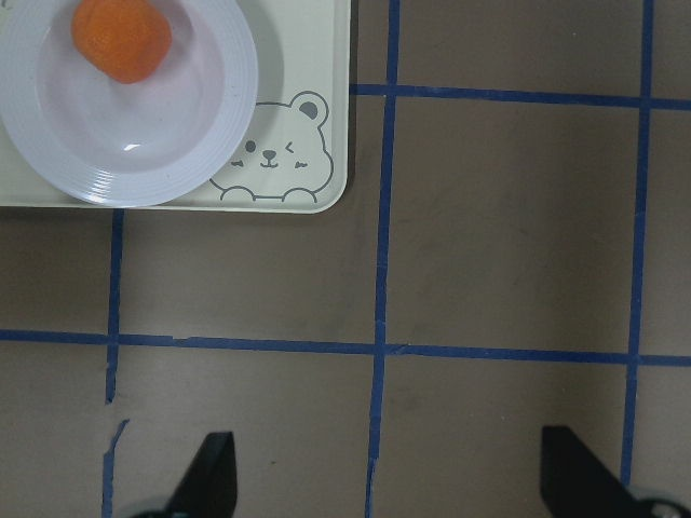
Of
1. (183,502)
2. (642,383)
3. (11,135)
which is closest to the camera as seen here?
(183,502)

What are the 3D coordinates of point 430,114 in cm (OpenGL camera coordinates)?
(7.2, 12.9, -45.8)

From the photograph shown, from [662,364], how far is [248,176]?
1.387 feet

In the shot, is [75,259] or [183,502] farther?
[75,259]

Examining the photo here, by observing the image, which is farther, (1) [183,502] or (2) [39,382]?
(2) [39,382]

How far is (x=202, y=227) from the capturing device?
1.499ft

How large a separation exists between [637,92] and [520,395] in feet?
0.990

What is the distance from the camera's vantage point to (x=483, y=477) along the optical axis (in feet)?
1.525

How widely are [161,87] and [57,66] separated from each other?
9.4 centimetres

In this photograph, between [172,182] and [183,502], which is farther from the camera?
[172,182]

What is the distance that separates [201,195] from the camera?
17.99 inches

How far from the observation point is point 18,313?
0.452 meters

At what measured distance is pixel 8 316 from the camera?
0.452 meters

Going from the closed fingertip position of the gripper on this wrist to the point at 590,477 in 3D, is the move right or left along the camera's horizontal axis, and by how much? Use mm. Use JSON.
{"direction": "right", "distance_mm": 45}

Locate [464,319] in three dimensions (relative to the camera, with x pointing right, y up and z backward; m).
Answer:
(0.104, -0.060, -0.462)

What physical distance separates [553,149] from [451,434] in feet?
0.920

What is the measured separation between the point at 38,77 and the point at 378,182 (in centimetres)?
31.9

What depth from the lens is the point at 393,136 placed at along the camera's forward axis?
1.503 feet

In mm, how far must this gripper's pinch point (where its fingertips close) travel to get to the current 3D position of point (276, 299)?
310

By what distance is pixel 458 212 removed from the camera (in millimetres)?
460

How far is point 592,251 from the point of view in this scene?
463 mm

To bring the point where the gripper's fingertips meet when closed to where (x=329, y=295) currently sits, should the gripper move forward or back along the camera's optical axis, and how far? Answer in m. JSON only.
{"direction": "forward", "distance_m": 0.300}

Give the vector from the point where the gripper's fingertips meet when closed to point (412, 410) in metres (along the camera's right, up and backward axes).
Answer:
(0.046, -0.084, -0.303)

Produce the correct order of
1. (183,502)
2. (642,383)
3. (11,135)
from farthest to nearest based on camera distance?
(642,383)
(11,135)
(183,502)

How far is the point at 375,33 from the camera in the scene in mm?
456

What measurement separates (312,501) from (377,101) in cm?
37.4

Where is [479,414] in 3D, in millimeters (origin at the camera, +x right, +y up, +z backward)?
(119, -148, -464)
